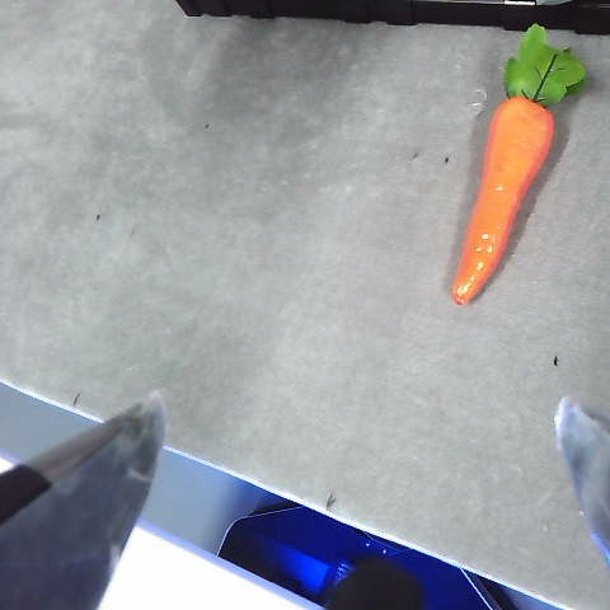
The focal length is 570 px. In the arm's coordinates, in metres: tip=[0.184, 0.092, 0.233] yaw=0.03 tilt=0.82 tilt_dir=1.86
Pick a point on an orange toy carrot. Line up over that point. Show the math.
Orange toy carrot: pixel (505, 191)
Going straight down, the gripper lands at: (463, 500)
Gap right in the picture ≈ 0.040 m
Gap up in the picture ≈ 0.182 m
Picture right, in the arm's axes = (cos(yaw), sin(yaw)) = (cos(0.03), sin(0.03)) = (1.000, 0.030)
Picture up, in the arm's axes = (-sin(yaw), cos(yaw)) = (-0.030, 1.000)
Move = gap right · picture right + gap up · picture up = 0.040 · (1.000, 0.030) + 0.182 · (-0.030, 1.000) = (0.035, 0.183) m
Target = tip + move = (0.184, 0.092) + (0.035, 0.183) = (0.219, 0.275) m
Length of the move = √(0.035² + 0.183²) = 0.186 m
Lined up to begin with (within 0.02 m)? 0.186 ≥ 0.02, so no
